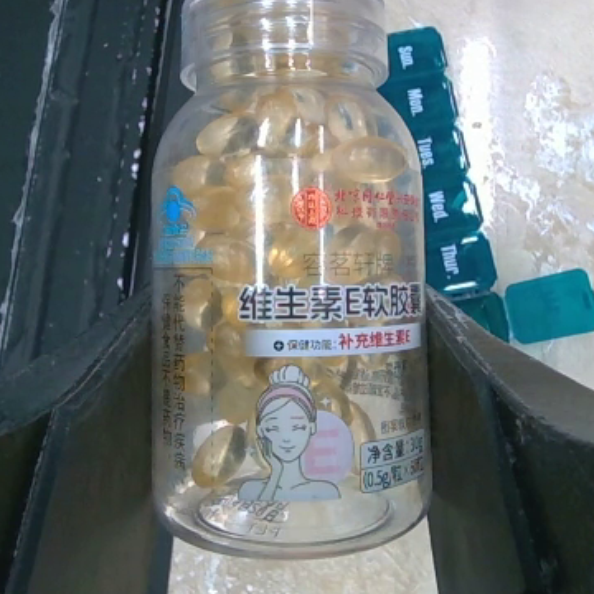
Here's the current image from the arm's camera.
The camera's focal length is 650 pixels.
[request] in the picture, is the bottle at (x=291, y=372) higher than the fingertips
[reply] no
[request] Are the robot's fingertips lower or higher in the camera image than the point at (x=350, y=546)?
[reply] higher
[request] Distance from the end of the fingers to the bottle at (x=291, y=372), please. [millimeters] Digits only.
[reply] 52
